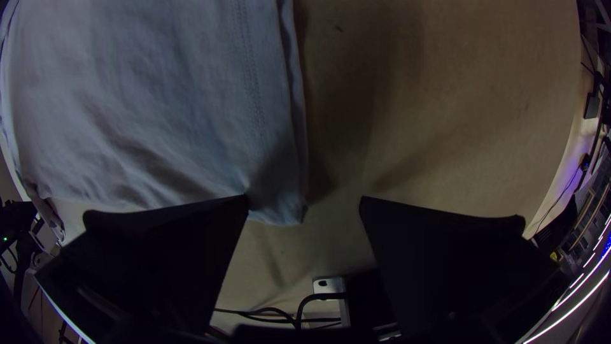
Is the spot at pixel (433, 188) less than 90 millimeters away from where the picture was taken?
no
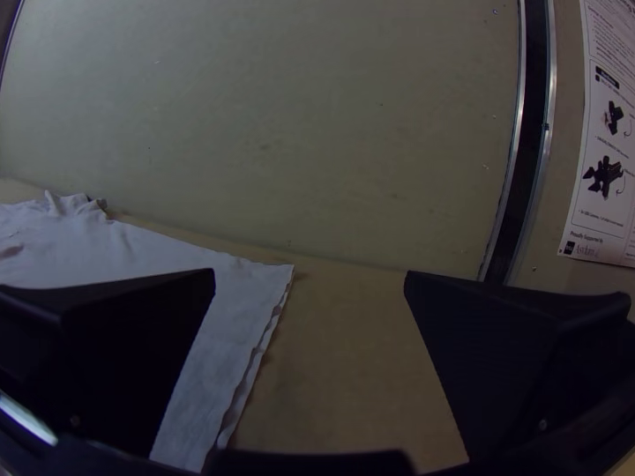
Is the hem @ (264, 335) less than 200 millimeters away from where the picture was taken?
no
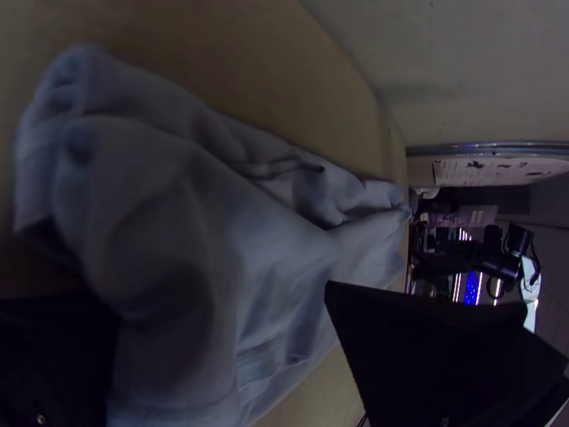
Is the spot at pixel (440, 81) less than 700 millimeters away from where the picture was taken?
yes
